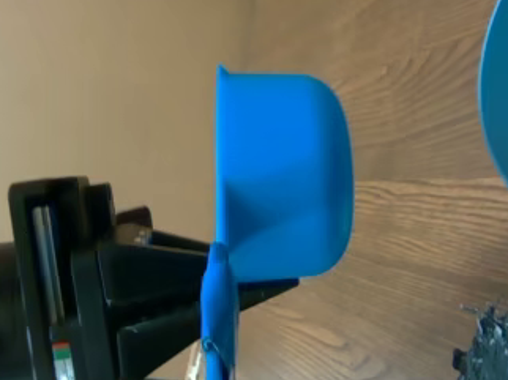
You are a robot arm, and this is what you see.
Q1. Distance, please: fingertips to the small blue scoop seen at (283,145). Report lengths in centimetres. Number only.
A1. 8.8

